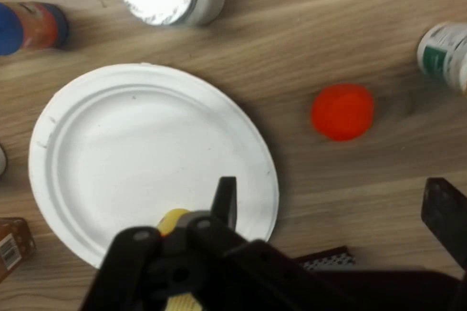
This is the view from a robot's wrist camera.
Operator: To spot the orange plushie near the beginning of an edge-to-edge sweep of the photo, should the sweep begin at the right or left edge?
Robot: right
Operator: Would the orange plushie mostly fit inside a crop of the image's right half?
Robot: yes
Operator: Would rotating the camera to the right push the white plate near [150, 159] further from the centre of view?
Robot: yes
